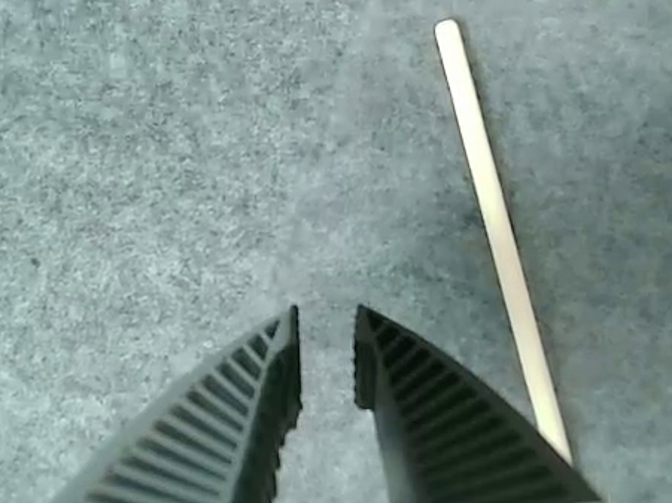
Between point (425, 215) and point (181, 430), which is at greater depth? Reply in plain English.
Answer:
Point (425, 215) is more distant.
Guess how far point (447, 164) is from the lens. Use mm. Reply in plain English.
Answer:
164 mm or so.
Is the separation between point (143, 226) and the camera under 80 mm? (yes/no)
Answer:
no
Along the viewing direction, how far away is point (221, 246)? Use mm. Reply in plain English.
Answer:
Approximately 176 mm.
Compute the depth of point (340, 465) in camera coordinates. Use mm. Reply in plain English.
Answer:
Roughly 173 mm from the viewpoint.
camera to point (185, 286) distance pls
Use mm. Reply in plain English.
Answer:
179 mm or so.
